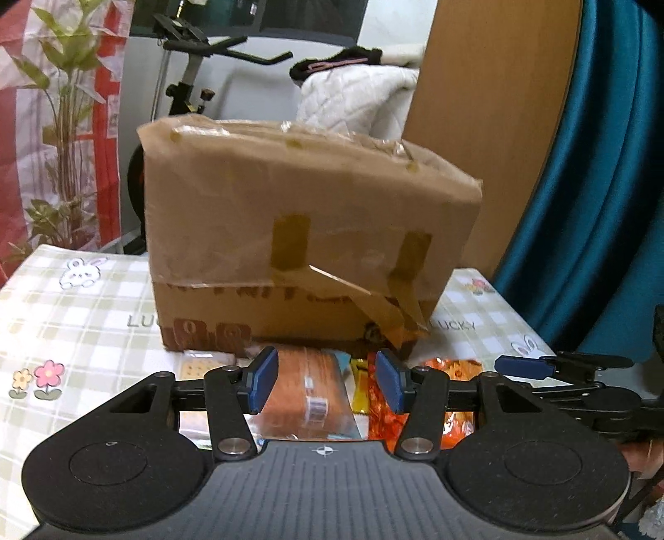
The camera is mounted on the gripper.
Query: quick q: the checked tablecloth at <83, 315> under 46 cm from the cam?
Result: Yes.
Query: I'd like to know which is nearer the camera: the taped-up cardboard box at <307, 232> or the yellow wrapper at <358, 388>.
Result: The taped-up cardboard box.
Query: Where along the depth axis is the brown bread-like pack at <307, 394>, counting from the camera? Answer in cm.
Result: About 24.8 cm.
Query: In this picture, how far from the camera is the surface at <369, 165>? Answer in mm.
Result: About 219 mm.
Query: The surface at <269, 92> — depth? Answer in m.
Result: About 1.155 m.
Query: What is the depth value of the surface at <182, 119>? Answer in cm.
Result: About 18.6 cm.
